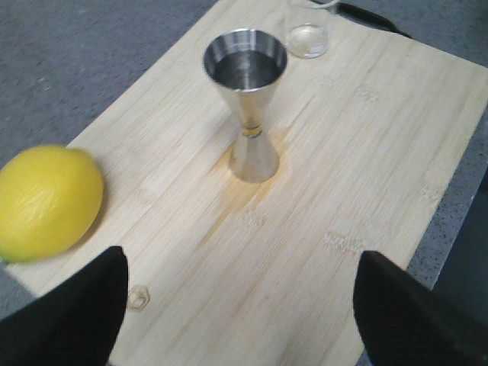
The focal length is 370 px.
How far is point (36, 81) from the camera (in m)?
0.39
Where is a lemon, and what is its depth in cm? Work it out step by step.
Position in the image: (51, 183)
Edges: (51, 145), (51, 255)
Apparent size = 255 - 145 = 110 px
Actual size ≈ 7.1 cm
Distance = focal length * actual size / apparent size = 370 * 7.1 / 110 = 23.9 cm
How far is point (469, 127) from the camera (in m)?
0.32
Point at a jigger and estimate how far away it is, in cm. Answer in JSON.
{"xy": [245, 60], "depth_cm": 22.0}
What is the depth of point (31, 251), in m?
0.23
